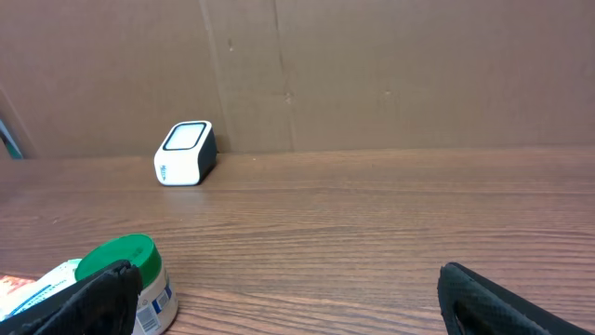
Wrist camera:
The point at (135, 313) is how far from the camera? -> 94 millimeters
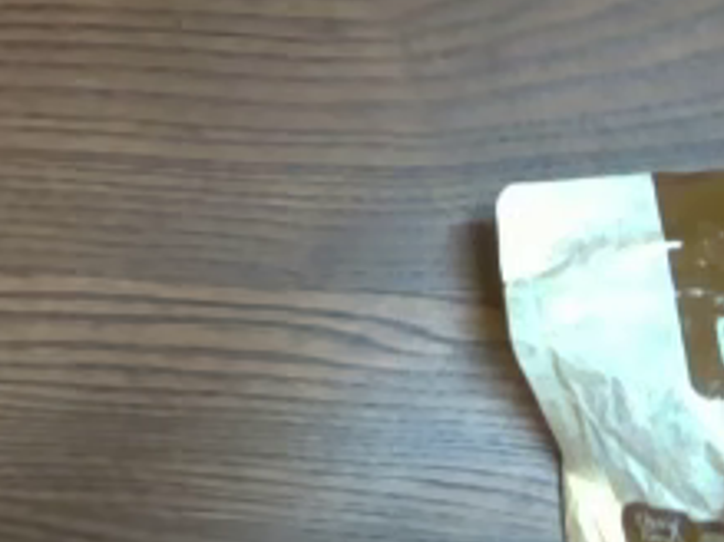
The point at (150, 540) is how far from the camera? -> 316 millimeters
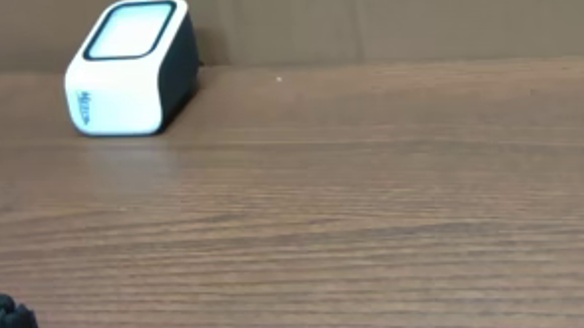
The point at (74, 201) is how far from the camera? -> 510 millimeters
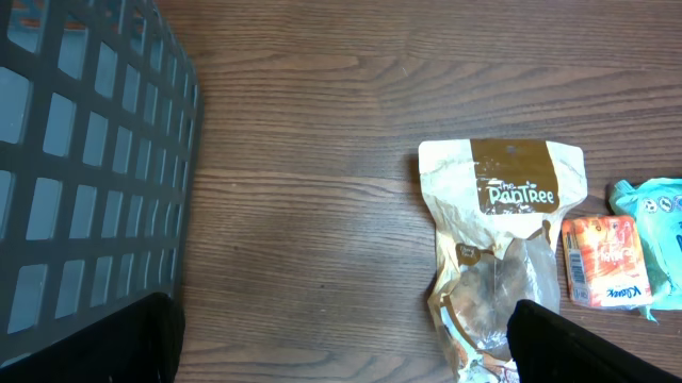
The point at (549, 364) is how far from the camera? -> 78 millimeters
